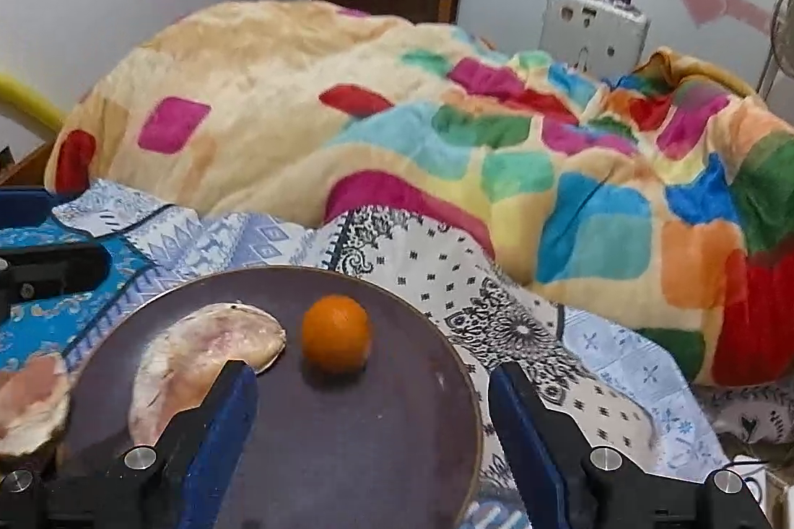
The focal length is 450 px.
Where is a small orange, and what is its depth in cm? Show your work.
Location: (336, 330)
Edge pixels: (336, 294), (336, 379)
Span in the image = 379 - 294 = 85 px
Actual span ≈ 4.2 cm
Distance from the camera = focal length × actual span / span in the image = 450 × 4.2 / 85 = 22.2 cm
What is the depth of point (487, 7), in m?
1.603
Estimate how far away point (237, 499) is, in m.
0.164
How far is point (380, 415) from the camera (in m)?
0.200
